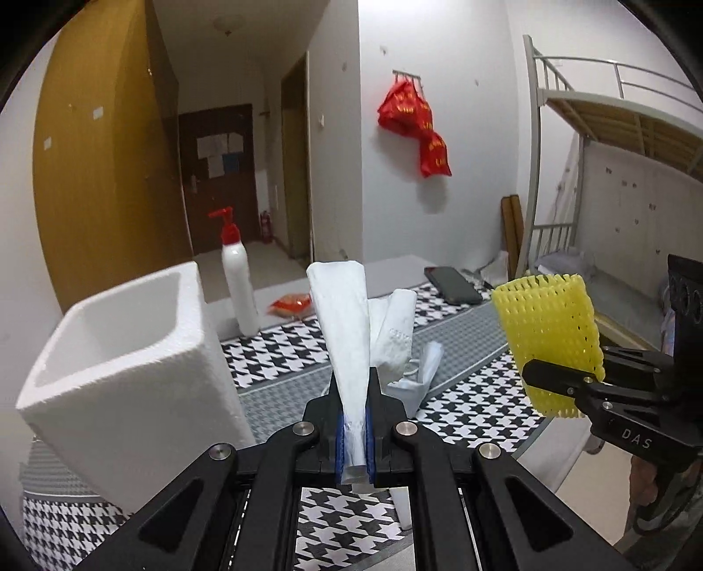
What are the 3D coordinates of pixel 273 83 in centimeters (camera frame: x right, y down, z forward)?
(-93.6, -261.3, 228.3)

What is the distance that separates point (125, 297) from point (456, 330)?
45.5cm

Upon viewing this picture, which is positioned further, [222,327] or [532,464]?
[222,327]

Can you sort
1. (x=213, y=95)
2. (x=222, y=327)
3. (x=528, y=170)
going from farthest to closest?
(x=213, y=95), (x=528, y=170), (x=222, y=327)

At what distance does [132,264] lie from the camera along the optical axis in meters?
1.043

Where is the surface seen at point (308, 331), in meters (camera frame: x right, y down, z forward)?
(-0.071, 0.041, 0.423)

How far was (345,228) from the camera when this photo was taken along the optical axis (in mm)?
1650

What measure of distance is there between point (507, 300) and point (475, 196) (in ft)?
6.441

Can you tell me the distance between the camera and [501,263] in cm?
198.5

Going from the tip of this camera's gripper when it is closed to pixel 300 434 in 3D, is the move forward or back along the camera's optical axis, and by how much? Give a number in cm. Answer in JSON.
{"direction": "back", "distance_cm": 5.4}

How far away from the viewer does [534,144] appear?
0.938 metres

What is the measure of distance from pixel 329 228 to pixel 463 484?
1909mm

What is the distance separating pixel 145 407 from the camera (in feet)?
0.383

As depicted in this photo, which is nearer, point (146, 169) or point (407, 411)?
point (407, 411)

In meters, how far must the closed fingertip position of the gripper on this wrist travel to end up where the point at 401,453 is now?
0.062

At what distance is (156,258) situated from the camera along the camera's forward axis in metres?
1.526

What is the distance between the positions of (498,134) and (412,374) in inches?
86.84

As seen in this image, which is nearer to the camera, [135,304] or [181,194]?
[135,304]

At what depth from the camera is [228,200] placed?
10.732ft

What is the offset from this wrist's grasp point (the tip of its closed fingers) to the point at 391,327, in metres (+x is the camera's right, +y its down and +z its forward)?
(0.020, -0.024, 0.008)

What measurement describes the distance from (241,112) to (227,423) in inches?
158.09

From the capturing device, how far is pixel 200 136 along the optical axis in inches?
104.57

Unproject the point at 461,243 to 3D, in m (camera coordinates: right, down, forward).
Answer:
(0.808, -0.468, 1.877)

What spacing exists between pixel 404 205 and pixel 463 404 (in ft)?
4.678

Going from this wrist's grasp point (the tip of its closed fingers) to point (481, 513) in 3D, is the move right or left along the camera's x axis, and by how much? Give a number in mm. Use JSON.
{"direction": "right", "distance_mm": 35}

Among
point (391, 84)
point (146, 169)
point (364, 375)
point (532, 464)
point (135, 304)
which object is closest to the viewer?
point (364, 375)

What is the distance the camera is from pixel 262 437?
250mm
